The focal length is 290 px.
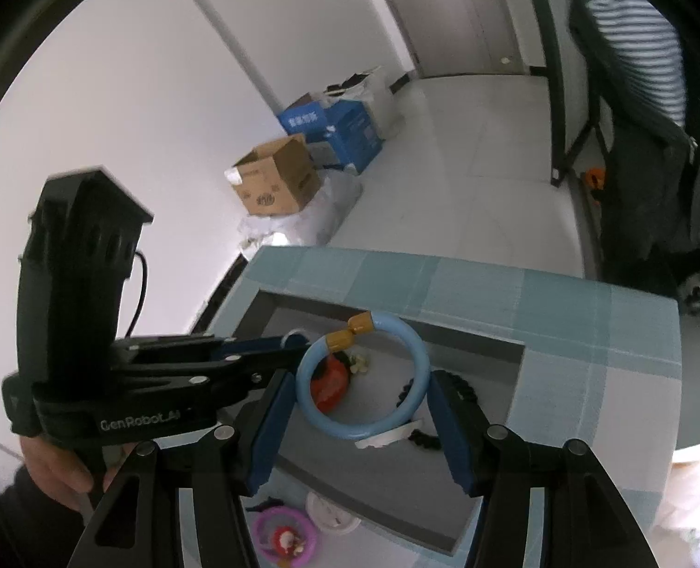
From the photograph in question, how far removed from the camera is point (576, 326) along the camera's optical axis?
14.8 cm

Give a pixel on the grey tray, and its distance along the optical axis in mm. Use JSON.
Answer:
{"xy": [470, 336], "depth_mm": 124}

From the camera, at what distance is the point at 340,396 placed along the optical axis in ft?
0.61

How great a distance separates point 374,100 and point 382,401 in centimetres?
135.0

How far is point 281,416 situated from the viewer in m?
0.10

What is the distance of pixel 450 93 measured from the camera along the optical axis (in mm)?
1462

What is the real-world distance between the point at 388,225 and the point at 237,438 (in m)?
0.91

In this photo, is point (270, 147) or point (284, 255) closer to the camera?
point (284, 255)

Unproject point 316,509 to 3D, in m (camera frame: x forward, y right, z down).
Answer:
(0.149, -0.025, 0.152)

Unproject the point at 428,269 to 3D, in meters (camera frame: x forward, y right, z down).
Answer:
(0.232, 0.065, -0.013)

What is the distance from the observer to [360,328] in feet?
0.41

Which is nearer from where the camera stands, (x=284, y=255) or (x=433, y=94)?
(x=284, y=255)

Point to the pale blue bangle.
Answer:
(422, 364)

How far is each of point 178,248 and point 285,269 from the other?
0.81m

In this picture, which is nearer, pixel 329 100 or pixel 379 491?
pixel 379 491

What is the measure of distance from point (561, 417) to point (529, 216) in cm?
77.2

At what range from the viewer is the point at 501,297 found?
0.19 m

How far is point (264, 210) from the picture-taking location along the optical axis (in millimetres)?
994

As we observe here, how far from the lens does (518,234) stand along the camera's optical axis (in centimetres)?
69.8
